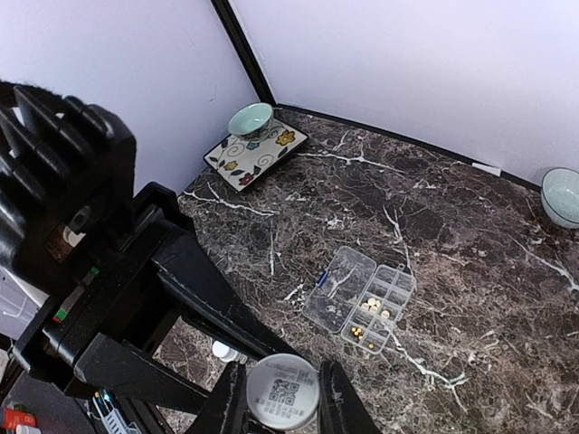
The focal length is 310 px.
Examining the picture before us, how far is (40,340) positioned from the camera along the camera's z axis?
8.7cm

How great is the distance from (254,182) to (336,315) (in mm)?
348

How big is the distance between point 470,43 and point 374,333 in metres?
0.466

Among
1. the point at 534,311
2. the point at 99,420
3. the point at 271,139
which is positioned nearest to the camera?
the point at 534,311

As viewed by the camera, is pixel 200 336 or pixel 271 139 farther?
pixel 271 139

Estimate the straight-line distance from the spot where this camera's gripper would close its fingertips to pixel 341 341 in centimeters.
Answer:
36.6

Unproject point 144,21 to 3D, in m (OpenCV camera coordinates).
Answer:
(-0.307, -0.442, 0.555)

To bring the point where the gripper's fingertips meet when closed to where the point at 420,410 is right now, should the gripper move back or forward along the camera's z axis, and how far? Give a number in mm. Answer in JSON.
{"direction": "forward", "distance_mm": 232}

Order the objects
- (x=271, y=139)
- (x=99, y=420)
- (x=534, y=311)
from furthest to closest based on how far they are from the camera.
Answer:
(x=271, y=139) > (x=99, y=420) > (x=534, y=311)

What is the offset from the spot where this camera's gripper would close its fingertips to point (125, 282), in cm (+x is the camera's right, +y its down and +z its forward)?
(-5.8, -2.8, 1.0)

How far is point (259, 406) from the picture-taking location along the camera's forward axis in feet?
0.282

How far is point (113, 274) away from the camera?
0.343 ft

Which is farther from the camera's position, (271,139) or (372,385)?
(271,139)

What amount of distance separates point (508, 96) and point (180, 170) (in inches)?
30.11

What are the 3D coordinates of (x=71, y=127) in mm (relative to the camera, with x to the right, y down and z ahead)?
(-35, -15, 43)

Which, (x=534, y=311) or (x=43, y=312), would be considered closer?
(x=43, y=312)

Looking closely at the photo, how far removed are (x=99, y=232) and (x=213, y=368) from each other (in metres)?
0.465

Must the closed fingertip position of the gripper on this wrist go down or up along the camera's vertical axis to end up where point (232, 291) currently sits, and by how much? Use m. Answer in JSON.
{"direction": "up", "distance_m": 0.023}

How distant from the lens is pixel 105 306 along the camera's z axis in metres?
0.097

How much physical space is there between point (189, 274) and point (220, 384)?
4.8cm

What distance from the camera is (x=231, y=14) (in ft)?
2.199

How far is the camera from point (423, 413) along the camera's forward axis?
321mm

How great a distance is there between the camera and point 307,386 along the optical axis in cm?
8.9

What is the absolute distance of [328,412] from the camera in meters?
0.068

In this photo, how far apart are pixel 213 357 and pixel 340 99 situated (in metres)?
0.612

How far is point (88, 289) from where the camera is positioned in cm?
9.9

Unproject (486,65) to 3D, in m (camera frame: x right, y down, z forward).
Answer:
(0.326, -0.242, 0.377)
